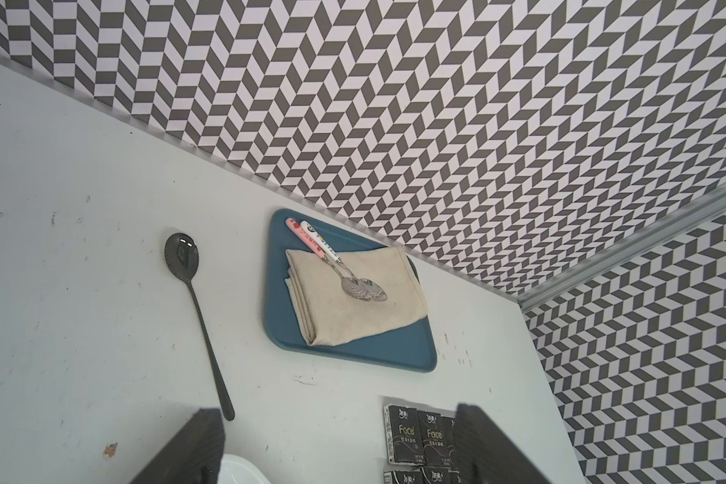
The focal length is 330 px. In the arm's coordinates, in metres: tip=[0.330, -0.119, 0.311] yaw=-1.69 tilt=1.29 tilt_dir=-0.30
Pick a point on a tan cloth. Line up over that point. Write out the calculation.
Tan cloth: at (359, 320)
Spot straight below the gripper: below the picture
Gap right in the picture ~ 0.242 m
Gap up in the picture ~ 0.215 m
Picture right, in the arm's axes = (cos(yaw), sin(yaw)) = (cos(-1.69), sin(-1.69)) = (-0.119, -0.993)
Picture up, in the arm's axes = (-sin(yaw), cos(yaw)) = (0.993, -0.119)
Move = gap right * picture right + gap up * picture up = 0.242 * (-0.119, -0.993) + 0.215 * (0.993, -0.119) = (0.185, -0.266) m
New position = tip + move = (0.330, -0.119) + (0.185, -0.266) = (0.515, -0.385) m
Length of the move = sqrt(0.185**2 + (-0.266)**2) = 0.324 m
Already lined up (within 0.02 m)? 0.324 >= 0.02, so no
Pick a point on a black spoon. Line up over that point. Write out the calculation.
Black spoon: at (203, 320)
Spot straight below the gripper: below the picture
Gap right in the picture ~ 0.027 m
Gap up in the picture ~ 0.165 m
Picture right, in the arm's axes = (cos(yaw), sin(yaw)) = (cos(-1.69), sin(-1.69)) = (-0.119, -0.993)
Picture up, in the arm's axes = (-sin(yaw), cos(yaw)) = (0.993, -0.119)
Move = gap right * picture right + gap up * picture up = 0.027 * (-0.119, -0.993) + 0.165 * (0.993, -0.119) = (0.161, -0.046) m
New position = tip + move = (0.330, -0.119) + (0.161, -0.046) = (0.491, -0.165) m
Length of the move = sqrt(0.161**2 + (-0.046)**2) = 0.167 m
Already lined up (within 0.02 m)? 0.167 >= 0.02, so no
